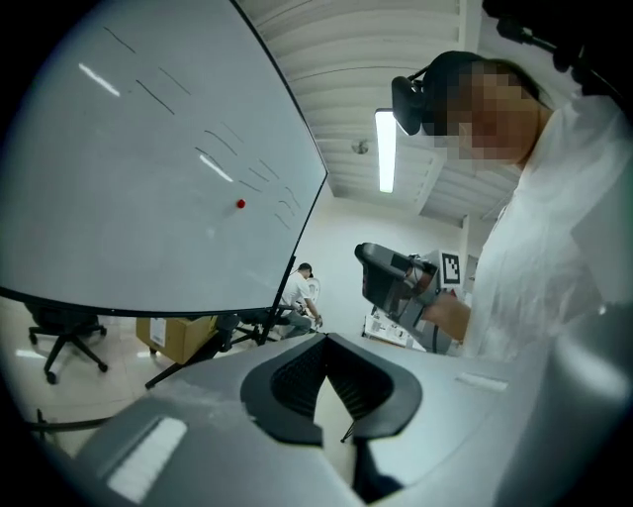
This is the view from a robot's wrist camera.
Find the distance between the surface at (372, 298) and the camera. Report lengths in meters. A rough figure will do. Format: JSON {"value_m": 0.26}
Where along the depth axis is the surface at (190, 191), counting from the camera in meters? A rough figure will do. Format: JSON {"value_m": 0.29}
Find the difference in distance from the camera, the surface at (358, 322) versus the surface at (293, 130). Report lengths in meters. A rough figure will do. Format: JSON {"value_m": 1.75}
Depth estimate for the surface at (311, 176), please. Report lengths in meters. A rough figure will do. Format: JSON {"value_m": 0.76}
Say the depth of the surface at (428, 265). Report lengths in meters. A rough figure will do. Format: JSON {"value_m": 0.21}
